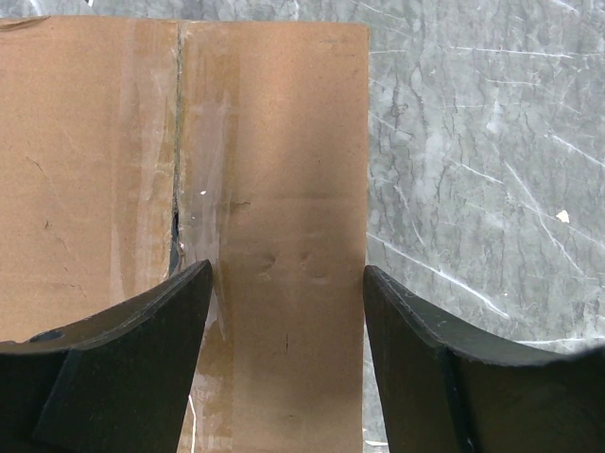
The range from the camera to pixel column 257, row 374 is 15.1 cm.
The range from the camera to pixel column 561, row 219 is 25.9 cm.
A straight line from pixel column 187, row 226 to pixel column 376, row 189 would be 14.7 cm long.
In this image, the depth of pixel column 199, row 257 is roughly 15.3 cm.
